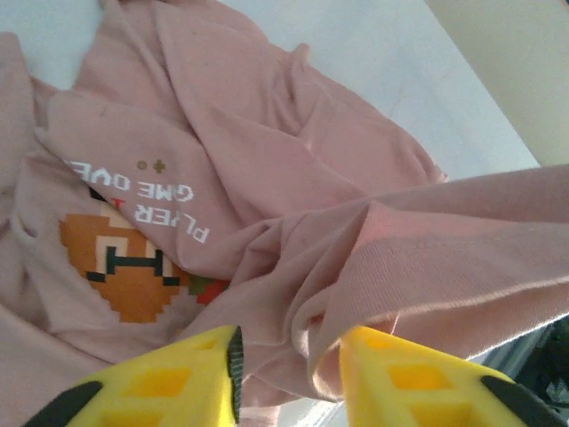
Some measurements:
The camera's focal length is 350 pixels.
depth reading for pixel (262, 206): 28.3 centimeters
farther from camera (pixel (31, 78) vs pixel (548, 140)): pixel (548, 140)
distant one of pixel (443, 99), pixel (455, 283): pixel (443, 99)
